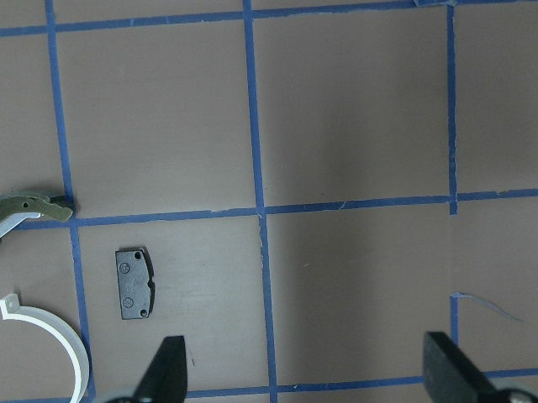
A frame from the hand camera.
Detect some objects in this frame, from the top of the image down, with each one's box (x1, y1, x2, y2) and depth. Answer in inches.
1. dark gray metal bracket: [115, 248, 155, 320], 19.4 in
2. white curved plastic part: [0, 294, 89, 403], 19.2 in

